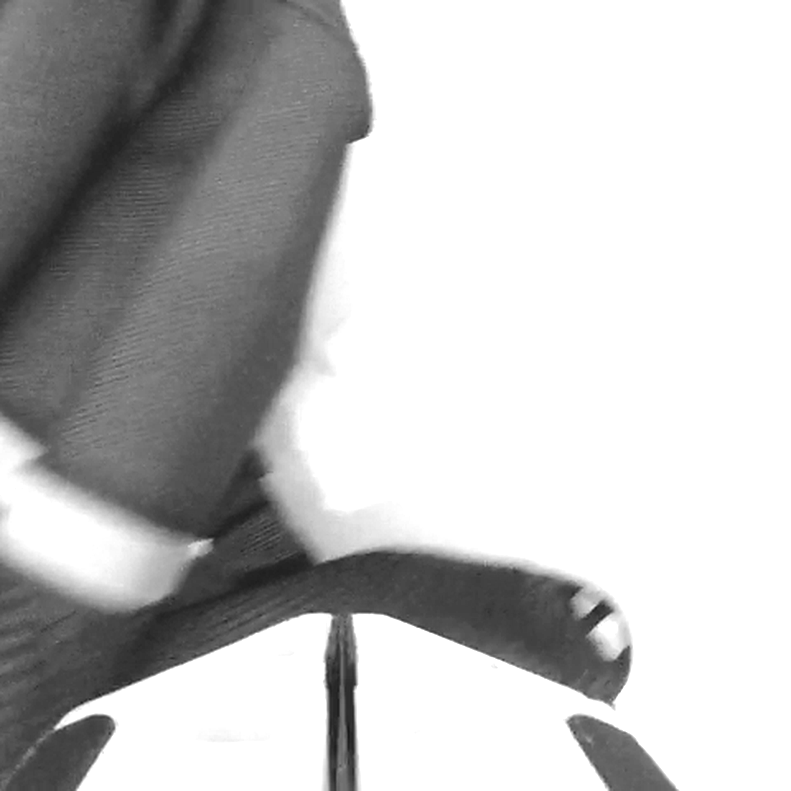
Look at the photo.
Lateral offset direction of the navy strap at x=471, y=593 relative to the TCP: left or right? right
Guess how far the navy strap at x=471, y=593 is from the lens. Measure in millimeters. 139 mm
